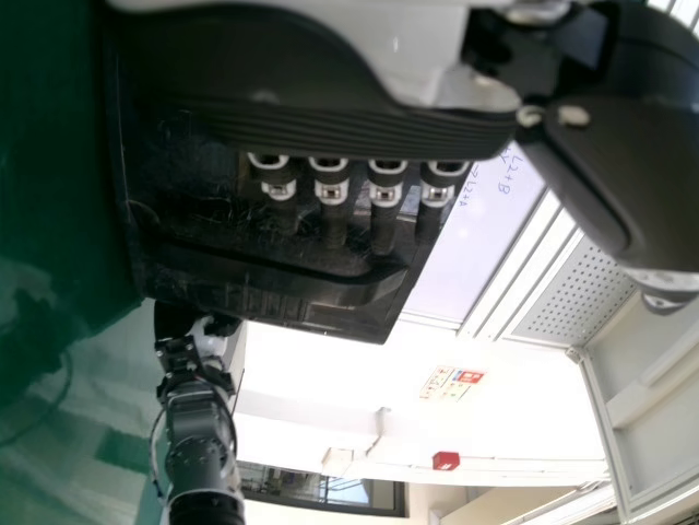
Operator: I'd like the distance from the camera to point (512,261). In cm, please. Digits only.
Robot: 74.5
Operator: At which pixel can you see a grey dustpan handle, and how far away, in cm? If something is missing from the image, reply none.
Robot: none
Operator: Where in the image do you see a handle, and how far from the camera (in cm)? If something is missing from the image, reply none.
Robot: (295,281), 30.4 cm
